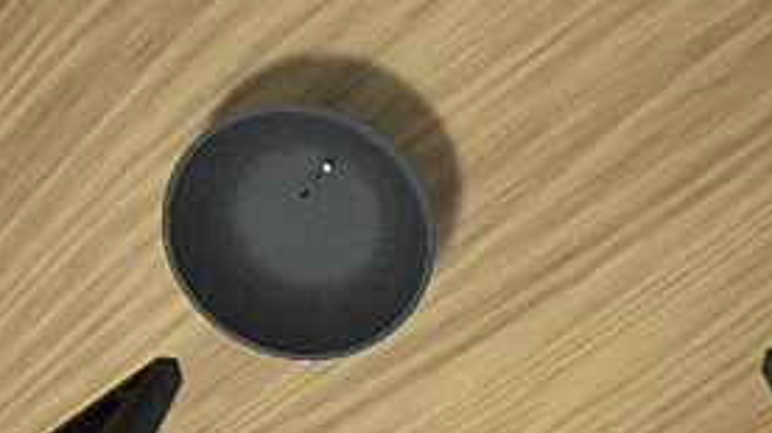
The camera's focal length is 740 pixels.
Quick one: gripper-relative move to point (613,26), all three components?
(A) left by 5.2 centimeters, up by 3.5 centimeters, forward by 15.5 centimeters
(B) left by 5.2 centimeters, down by 3.5 centimeters, forward by 15.5 centimeters
(C) right by 5.2 centimeters, down by 3.5 centimeters, forward by 15.5 centimeters
(D) right by 5.2 centimeters, up by 3.5 centimeters, forward by 15.5 centimeters
-> (D) right by 5.2 centimeters, up by 3.5 centimeters, forward by 15.5 centimeters
In this image, is the bowl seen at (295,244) less than 20 centimeters from the tips of the fingers?
(A) Yes
(B) No
-> (A) Yes
Tell me the gap between the fingertips and point (339,180).
(A) 7.2 centimeters
(B) 15.7 centimeters
-> (B) 15.7 centimeters
